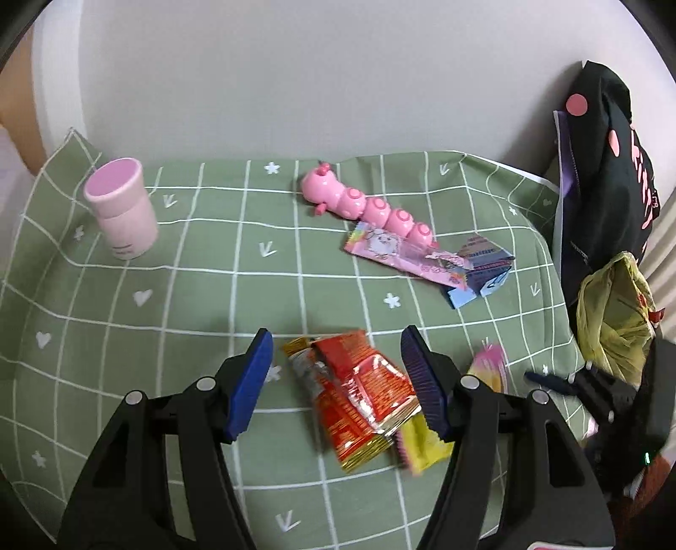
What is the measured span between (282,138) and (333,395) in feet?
0.752

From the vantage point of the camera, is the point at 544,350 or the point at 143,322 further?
the point at 544,350

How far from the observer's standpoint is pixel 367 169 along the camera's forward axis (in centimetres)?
25.5

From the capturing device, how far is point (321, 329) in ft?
0.583

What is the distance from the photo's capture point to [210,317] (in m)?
0.160

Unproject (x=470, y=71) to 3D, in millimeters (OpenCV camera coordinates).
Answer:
(140, -205, 180)

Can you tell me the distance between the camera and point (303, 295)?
19.0 centimetres

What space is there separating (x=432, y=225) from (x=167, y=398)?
26.2 cm

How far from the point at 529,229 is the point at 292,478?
0.336 m

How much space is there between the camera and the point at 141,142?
18.8 centimetres

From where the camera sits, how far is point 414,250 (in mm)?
225

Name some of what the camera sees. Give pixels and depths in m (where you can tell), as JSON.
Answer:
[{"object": "yellow bag", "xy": [613, 313]}, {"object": "pink caterpillar toy", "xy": [363, 207], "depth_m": 0.235}, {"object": "red snack wrapper", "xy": [359, 394], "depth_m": 0.125}, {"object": "desk", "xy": [203, 271], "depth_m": 0.176}]

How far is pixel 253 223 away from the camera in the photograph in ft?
0.701

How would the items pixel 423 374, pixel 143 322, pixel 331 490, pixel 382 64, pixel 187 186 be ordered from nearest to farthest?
pixel 423 374, pixel 331 490, pixel 143 322, pixel 382 64, pixel 187 186

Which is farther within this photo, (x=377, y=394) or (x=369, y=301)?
(x=369, y=301)

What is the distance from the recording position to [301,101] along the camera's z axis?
0.663 feet

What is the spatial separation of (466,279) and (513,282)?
0.256 feet

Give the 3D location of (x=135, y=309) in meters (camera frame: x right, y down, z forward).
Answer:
(-0.141, 0.027, 0.143)
